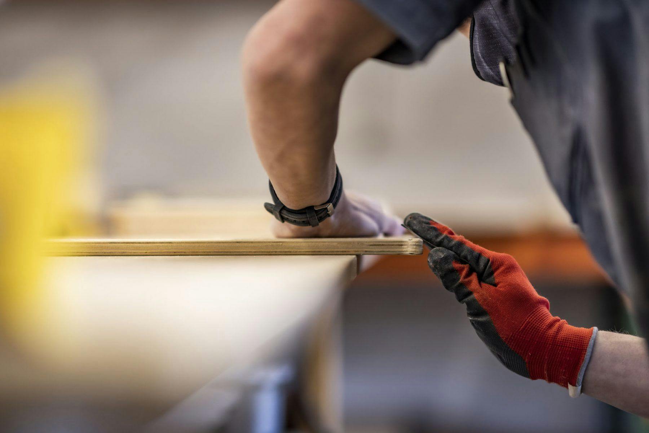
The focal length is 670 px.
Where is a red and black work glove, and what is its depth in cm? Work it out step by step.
Position in the image: (506, 308)
Edges: (409, 215), (580, 380)
Span in the image = sqrt((580 - 409)**2 + (380 - 215)**2) = 238 px
Actual span ~ 21.8 cm
Distance from the camera = focal length * actual span / span in the image = 670 * 21.8 / 238 = 61.4 cm
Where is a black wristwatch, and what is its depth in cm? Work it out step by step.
Position in the image: (309, 210)
Edges: (272, 214), (339, 199)
Span in the image = sqrt((339 - 272)**2 + (214 - 199)**2) = 69 px
Actual span ~ 6.1 cm
Distance from the camera = focal length * actual span / span in the image = 670 * 6.1 / 69 = 59.2 cm
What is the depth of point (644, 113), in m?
0.44
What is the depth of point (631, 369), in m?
0.60
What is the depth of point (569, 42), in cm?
47.1
